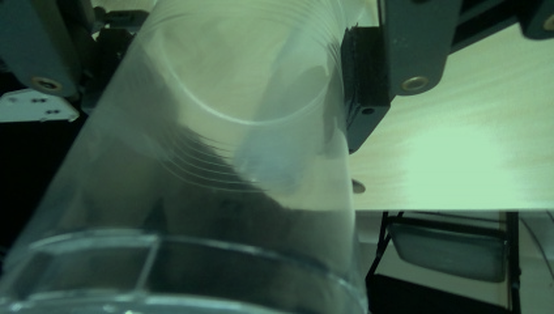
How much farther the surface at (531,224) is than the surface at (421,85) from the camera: 1121 millimetres.
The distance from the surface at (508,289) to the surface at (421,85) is 1140 millimetres.
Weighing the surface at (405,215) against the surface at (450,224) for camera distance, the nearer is the surface at (450,224).
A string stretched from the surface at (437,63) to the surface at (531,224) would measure 1565 millimetres.
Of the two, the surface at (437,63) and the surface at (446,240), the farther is the surface at (446,240).
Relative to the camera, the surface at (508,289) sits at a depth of 873 millimetres.
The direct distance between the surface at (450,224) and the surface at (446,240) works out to 57 millimetres.
